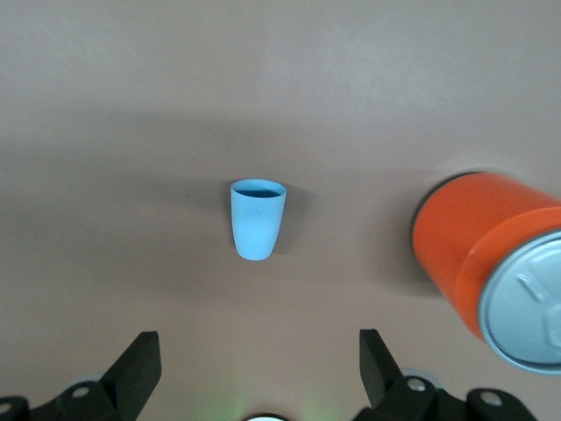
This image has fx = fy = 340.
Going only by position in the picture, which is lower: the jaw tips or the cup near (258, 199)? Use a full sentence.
The jaw tips are lower in the picture.

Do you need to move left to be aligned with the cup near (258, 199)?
yep

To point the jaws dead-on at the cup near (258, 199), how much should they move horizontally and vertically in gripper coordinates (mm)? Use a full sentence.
It's 19 mm to the left and 42 mm up in the gripper's frame.

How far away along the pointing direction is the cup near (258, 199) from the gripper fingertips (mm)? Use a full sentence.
Counting only the direction the gripper points, the cup near (258, 199) is ahead of the jaw tips by 300 mm.

